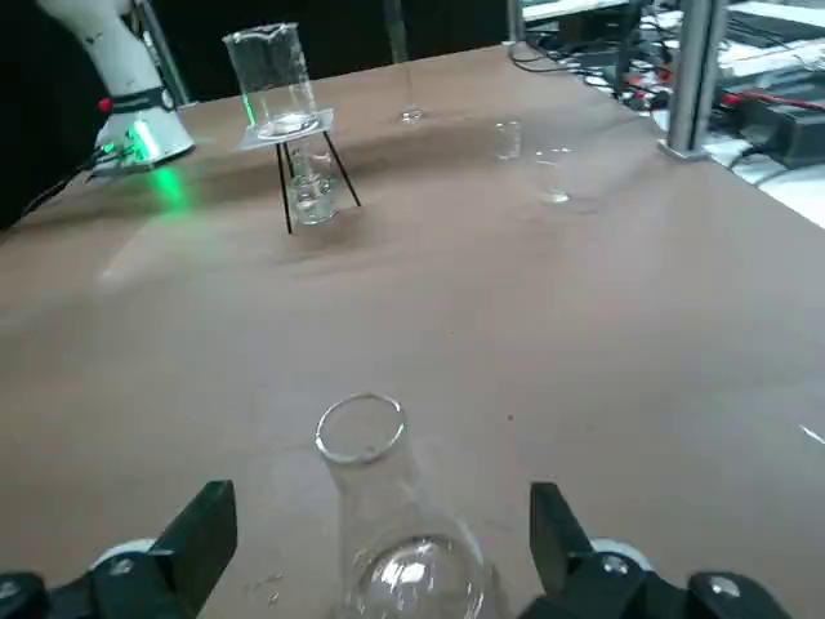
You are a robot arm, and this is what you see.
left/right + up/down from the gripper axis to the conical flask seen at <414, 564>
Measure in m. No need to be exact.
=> right: 0.01, down: 0.11
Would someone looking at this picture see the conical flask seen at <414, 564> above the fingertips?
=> no
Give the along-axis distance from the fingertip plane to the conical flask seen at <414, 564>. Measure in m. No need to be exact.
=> 0.13
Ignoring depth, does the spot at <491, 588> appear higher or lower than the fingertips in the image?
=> lower
